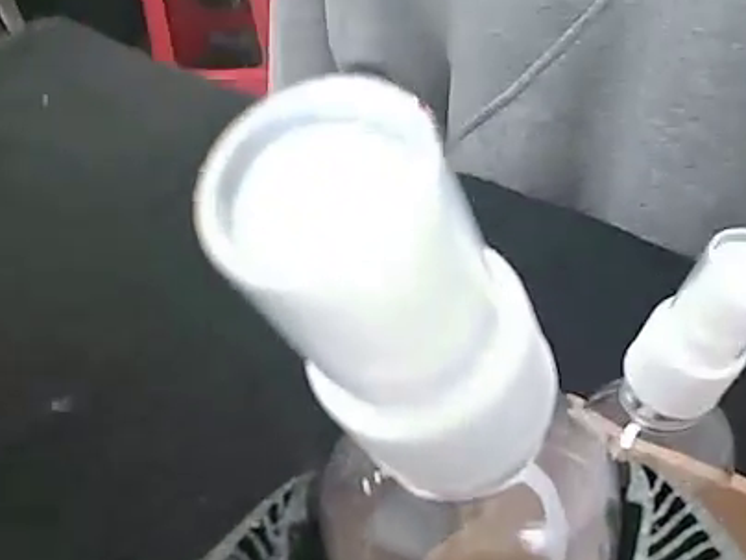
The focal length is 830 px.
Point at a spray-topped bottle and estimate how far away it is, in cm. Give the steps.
Pixel: (689, 352)
Edges: (657, 445), (732, 230)
Apparent size = sqrt((732 - 657)^2 + (445 - 230)^2) = 228 px
Physical size: about 5.4 cm
Depth = focal length * physical size / apparent size = 830 * 5.4 / 228 = 19.7 cm
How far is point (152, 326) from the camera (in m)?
0.369
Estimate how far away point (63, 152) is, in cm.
46.6
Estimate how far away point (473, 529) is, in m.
0.109
